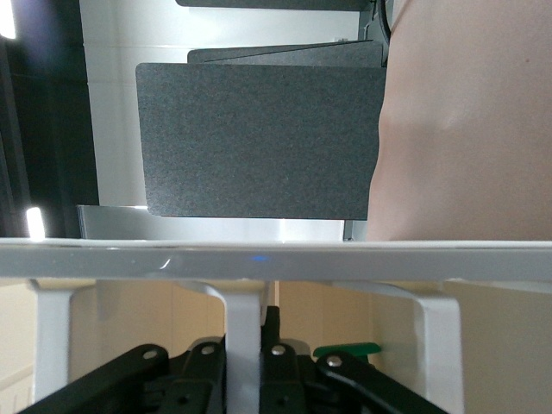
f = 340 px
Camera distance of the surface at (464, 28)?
0.277 metres.
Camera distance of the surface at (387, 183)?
0.465 metres.
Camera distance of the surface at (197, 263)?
0.107 metres.
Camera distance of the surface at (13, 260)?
0.105 metres.
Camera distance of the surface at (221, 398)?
0.092 metres.
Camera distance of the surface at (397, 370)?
0.150 metres.
